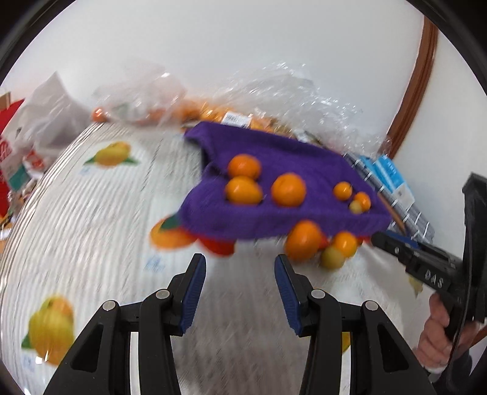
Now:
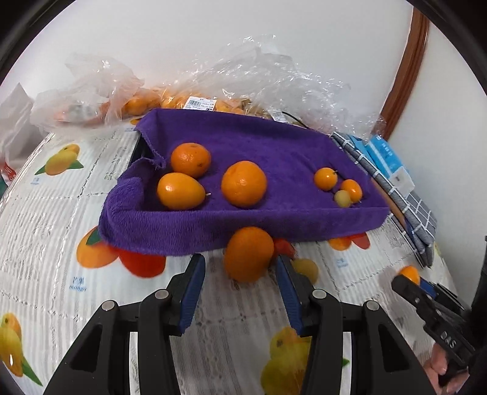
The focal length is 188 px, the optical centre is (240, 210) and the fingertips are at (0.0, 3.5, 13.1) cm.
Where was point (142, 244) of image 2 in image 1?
[220, 231]
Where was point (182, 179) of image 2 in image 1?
[246, 183]
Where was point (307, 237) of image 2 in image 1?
[332, 234]
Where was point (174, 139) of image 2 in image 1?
[222, 150]
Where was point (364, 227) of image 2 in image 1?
[372, 230]
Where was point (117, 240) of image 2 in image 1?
[198, 227]
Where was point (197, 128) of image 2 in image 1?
[239, 143]
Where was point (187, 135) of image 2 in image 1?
[232, 148]
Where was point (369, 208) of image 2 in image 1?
[376, 215]
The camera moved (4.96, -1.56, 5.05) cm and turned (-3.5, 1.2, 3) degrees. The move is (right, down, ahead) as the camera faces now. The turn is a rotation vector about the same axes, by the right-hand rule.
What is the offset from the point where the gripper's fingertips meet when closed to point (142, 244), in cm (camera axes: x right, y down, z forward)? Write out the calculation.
Match in image 1: (220, 231)
Lens distortion: too large to triangulate
Depth ≈ 12.0 cm
Right of the camera ≈ -7.0 cm
Down from the camera ≈ 2.4 cm
Offset = (right, down, depth) - fingertips = (-7.0, 2.4, 12.0) - (0.0, 3.5, 13.1) = (-7.0, -1.1, -1.1) cm
Between the fingers? no
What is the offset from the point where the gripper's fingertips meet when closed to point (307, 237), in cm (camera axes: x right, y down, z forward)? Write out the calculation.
Match in image 1: (332, 234)
Lens distortion: too large to triangulate
Depth ≈ 17.2 cm
Right of the camera ≈ 6.5 cm
Down from the camera ≈ 2.6 cm
Offset = (right, down, depth) - fingertips = (6.5, 2.6, 17.2) - (0.0, 3.5, 13.1) = (6.5, -0.9, 4.1) cm
Between the fingers? no
